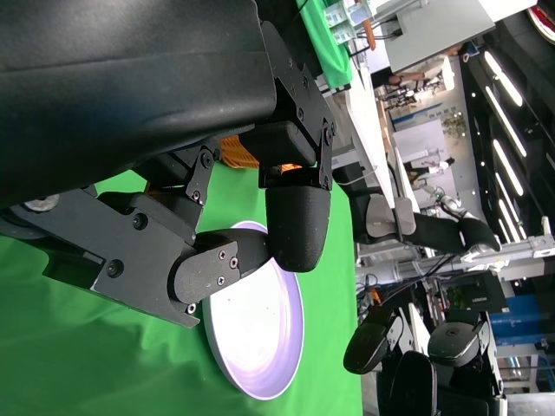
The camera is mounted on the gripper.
Between the spot at pixel (323, 317) and the spot at pixel (478, 146), the more distant from the lens is the spot at pixel (478, 146).
The camera sees the spot at pixel (5, 320) at a depth of 20.2 centimetres.
In camera coordinates, the spot at pixel (468, 245) has a depth of 201.9 centimetres.
The spot at pixel (8, 303) lies at roughly 20.5 centimetres from the camera.
